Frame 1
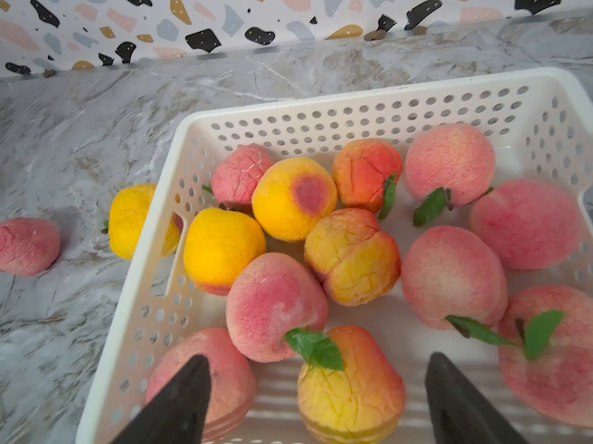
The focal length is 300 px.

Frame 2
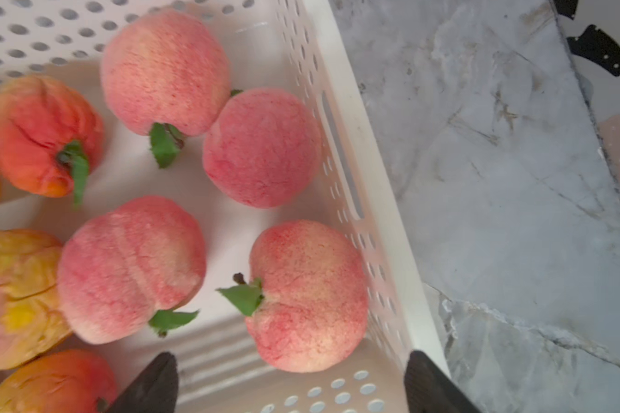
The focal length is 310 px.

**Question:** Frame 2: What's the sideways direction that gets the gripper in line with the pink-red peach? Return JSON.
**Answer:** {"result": "left"}

